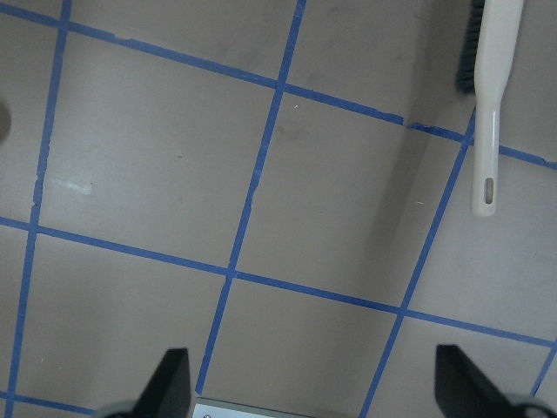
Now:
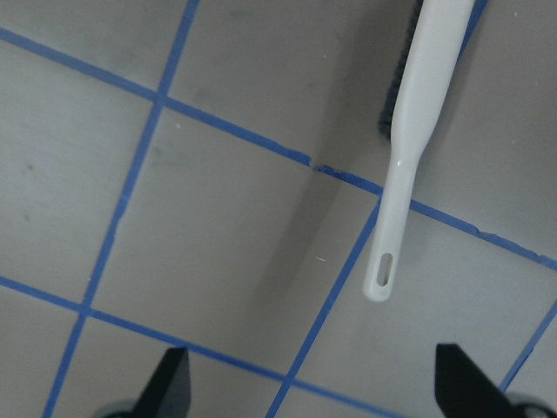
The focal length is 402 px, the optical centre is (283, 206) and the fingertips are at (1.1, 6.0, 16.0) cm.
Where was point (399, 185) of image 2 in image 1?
[488, 123]
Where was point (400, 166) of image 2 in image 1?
[487, 108]
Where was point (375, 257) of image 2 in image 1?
[479, 182]
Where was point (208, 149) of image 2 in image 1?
[321, 122]
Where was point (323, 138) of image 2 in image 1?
[412, 100]
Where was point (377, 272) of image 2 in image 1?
[483, 193]
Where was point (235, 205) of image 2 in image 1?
[345, 166]
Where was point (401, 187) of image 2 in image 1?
[490, 125]
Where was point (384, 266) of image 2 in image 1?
[488, 188]
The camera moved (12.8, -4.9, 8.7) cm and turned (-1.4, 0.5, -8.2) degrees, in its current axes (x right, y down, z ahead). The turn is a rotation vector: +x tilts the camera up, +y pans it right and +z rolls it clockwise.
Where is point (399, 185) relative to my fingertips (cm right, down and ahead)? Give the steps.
In image 1: (488, 123)
Lens distortion: small
Corrected for the turn = (488, 123) rotated by (1.4, -0.5, 8.2) degrees = (495, 143)
Disparity in x = 495 − 399 = 96 px
Pixels from centre = 495 − 283 = 212 px
Depth = (focal length × move right − pixels from centre × move ahead) / disparity = (402 × 12.8 − 212 × 8.7) / 96 = (5145.6 − 1844.4) / 96 = 3301.2 / 96 = 34.4 cm
Right of the camera = (x − centre x) × depth / focal length = (399 − 283) × 34.4 / 402 = 9.9 cm
Down from the camera = (y − centre y) × depth / focal length = (185 − 206) × 34.4 / 402 = -1.8 cm
From the fingertips = (right, down, depth) − fingertips = (9.9, -1.8, 34.4) − (1.1, 6.0, 16.0) = (8.8, -7.8, 18.4) cm
Is that point where the fingertips would close? no
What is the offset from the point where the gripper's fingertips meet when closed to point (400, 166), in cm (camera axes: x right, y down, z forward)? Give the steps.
In image 1: (487, 108)
Lens distortion: small
Corrected for the turn = (487, 108) rotated by (1.4, -0.5, 8.2) degrees = (496, 128)
Disparity in x = 496 − 400 = 96 px
Pixels from centre = 496 − 283 = 213 px
Depth = (focal length × move right − pixels from centre × move ahead) / disparity = (402 × 12.8 − 213 × 8.7) / 96 = (5145.6 − 1853.1) / 96 = 3292.5 / 96 = 34.3 cm
Right of the camera = (x − centre x) × depth / focal length = (400 − 283) × 34.3 / 402 = 10.0 cm
Down from the camera = (y − centre y) × depth / focal length = (166 − 206) × 34.3 / 402 = -3.4 cm
From the fingertips = (right, down, depth) − fingertips = (10.0, -3.4, 34.3) − (1.1, 6.0, 16.0) = (8.9, -9.4, 18.3) cm
Is that point where the fingertips would close? no
